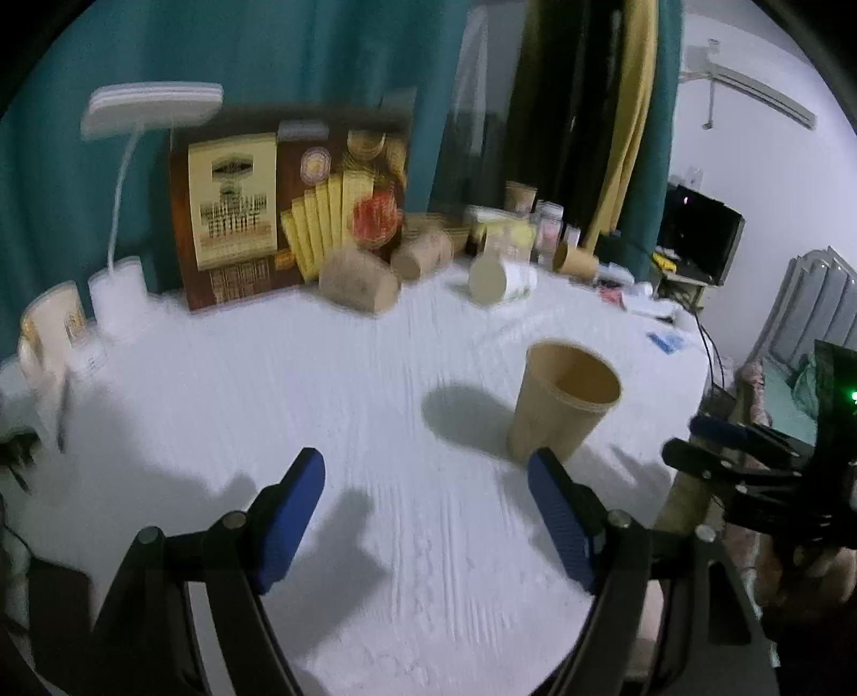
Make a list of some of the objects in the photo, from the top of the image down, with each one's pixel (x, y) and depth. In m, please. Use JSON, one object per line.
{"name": "brown cardboard box", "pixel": [340, 176], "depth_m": 0.373}
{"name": "beige paper cup", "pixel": [519, 198], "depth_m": 0.648}
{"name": "beige paper cup", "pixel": [416, 260], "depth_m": 0.446}
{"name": "beige paper cup", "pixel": [580, 264], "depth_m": 0.570}
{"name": "beige paper cup", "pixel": [352, 277], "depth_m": 0.369}
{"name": "white paper cup", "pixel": [493, 279], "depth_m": 0.422}
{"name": "blue plastic packet", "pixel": [670, 342], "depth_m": 0.447}
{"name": "beige paper cup", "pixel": [566, 389], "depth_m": 0.242}

